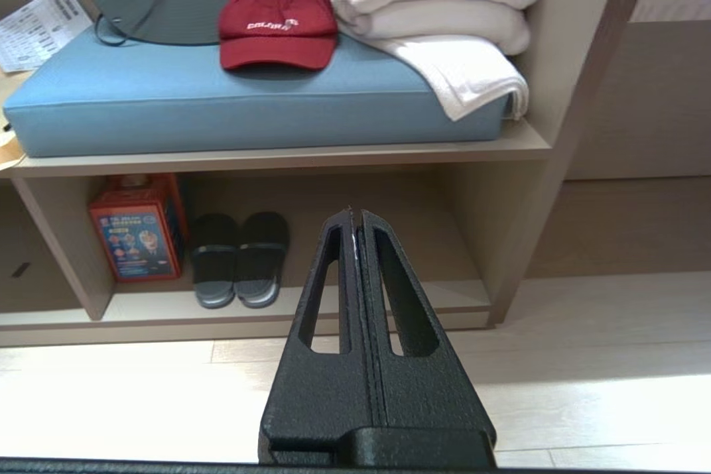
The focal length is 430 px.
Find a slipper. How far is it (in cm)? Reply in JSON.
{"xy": [214, 227], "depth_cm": 99.9}
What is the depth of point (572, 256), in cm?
106.0
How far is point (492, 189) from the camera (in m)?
0.842
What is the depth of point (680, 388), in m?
0.805
